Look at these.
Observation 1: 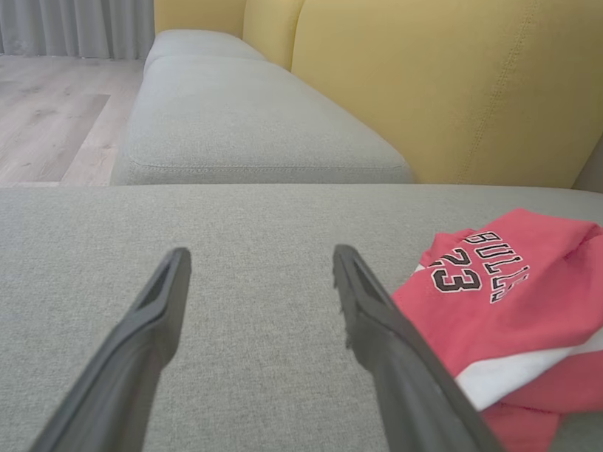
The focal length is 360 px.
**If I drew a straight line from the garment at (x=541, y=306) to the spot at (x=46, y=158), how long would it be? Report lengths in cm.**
153.8 cm

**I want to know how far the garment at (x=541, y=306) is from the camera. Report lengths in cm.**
22.3 cm

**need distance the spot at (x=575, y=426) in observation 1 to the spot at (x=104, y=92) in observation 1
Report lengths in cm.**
254.6 cm

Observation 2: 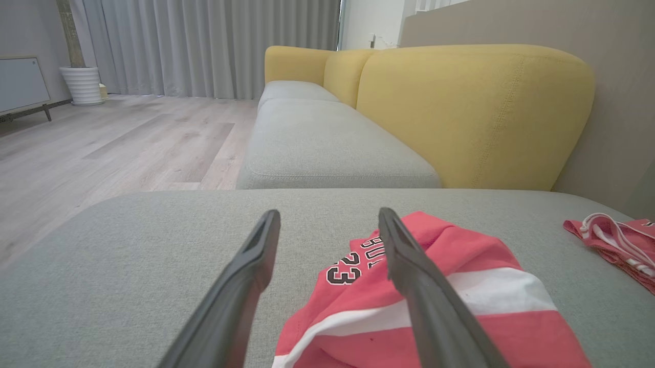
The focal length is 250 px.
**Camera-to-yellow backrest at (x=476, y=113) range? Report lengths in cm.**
64.0 cm

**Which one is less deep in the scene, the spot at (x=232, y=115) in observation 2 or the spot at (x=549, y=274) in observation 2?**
The spot at (x=549, y=274) in observation 2

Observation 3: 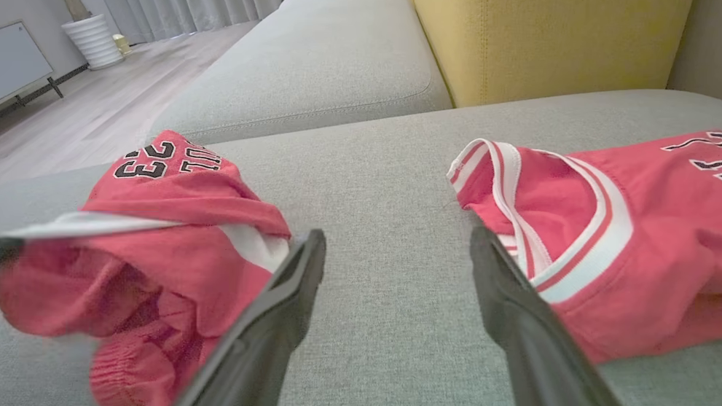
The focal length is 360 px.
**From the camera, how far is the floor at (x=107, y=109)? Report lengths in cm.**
209.1 cm

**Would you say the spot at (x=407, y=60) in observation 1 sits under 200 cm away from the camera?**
Yes

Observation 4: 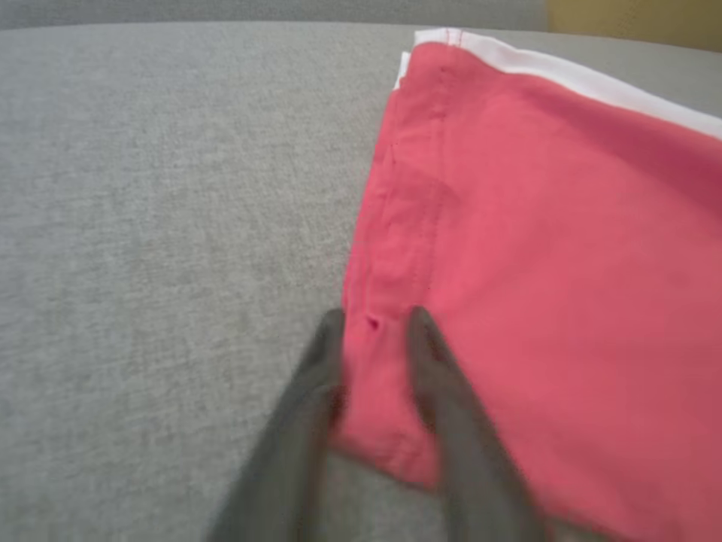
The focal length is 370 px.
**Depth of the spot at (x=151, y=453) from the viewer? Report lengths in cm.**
7.8 cm

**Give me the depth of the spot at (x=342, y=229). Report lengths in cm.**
11.6 cm

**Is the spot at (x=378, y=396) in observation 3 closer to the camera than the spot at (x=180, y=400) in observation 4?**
No

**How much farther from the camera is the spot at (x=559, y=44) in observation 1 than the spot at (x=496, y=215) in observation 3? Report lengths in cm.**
37.1 cm

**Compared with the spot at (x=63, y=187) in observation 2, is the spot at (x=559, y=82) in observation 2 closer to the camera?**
Yes

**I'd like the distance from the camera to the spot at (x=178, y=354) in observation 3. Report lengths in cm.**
19.1 cm

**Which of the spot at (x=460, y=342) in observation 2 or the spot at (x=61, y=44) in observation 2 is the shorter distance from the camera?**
The spot at (x=460, y=342) in observation 2

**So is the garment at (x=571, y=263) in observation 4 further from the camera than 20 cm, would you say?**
No

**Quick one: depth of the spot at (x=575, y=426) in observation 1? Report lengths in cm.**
22.9 cm

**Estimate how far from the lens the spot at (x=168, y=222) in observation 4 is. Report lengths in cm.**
10.9 cm

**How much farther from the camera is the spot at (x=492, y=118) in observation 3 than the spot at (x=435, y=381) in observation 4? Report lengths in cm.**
30.7 cm

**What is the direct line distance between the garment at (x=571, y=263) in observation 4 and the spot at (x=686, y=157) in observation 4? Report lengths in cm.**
6.3 cm

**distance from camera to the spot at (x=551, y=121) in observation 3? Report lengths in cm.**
35.5 cm

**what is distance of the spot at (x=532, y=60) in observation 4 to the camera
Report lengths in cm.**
13.8 cm

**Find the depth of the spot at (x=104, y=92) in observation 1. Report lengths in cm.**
212.5 cm

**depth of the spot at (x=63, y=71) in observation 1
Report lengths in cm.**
251.0 cm

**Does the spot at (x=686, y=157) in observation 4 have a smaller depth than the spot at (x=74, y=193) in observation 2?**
Yes

